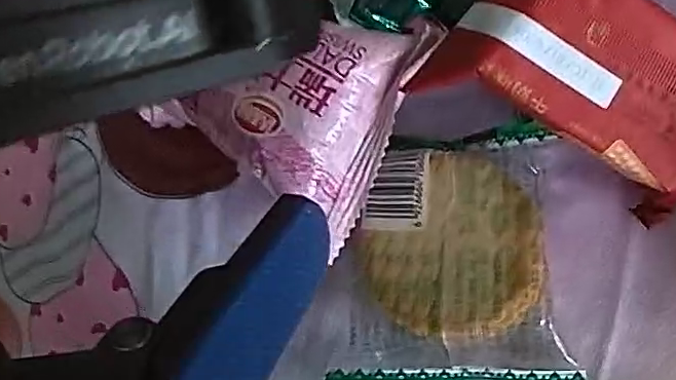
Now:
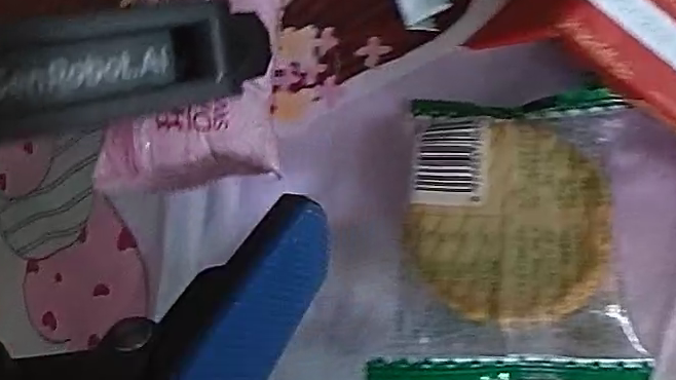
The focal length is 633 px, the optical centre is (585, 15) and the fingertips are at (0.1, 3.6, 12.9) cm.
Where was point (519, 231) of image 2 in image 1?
[457, 253]
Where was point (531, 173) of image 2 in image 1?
[468, 199]
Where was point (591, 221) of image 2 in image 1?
[522, 243]
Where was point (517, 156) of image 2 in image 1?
[455, 184]
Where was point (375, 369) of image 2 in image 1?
[333, 379]
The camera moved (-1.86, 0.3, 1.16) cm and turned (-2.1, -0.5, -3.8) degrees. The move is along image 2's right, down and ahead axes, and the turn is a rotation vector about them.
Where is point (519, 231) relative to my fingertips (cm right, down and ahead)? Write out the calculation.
In image 1: (457, 253)
Lens distortion: too large to triangulate
Depth ~ 13.9 cm
Right of the camera ~ -1.5 cm
Down from the camera ~ 5.0 cm
From the fingertips = (right, down, depth) - fingertips = (-1.5, 5.0, 13.9) - (0.1, 3.6, 12.9) = (-1.6, 1.4, 1.0) cm
Is that point where the fingertips would close? maybe
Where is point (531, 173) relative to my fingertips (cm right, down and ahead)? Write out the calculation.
In image 1: (468, 199)
Lens distortion: small
With the camera's turn undone = (468, 199) rotated by (2.1, 0.5, 3.8) degrees = (464, 166)
Parallax in x = 464 - 531 = -67 px
Pixels from centre = 464 - 585 = -121 px
Depth = (focal length * move right - pixels from centre * move ahead) / parallax = (633 * (-1.86) - (-121) * 1.16) / (-67) = (-1177.38 - (-140.36)) / (-67) = -1037.02 / (-67) = 15.5 cm
Right of the camera ~ -1.4 cm
Down from the camera ~ 4.0 cm
From the fingertips = (right, down, depth) - fingertips = (-1.4, 4.0, 15.5) - (0.1, 3.6, 12.9) = (-1.5, 0.4, 2.6) cm
Is that point where the fingertips would close? no
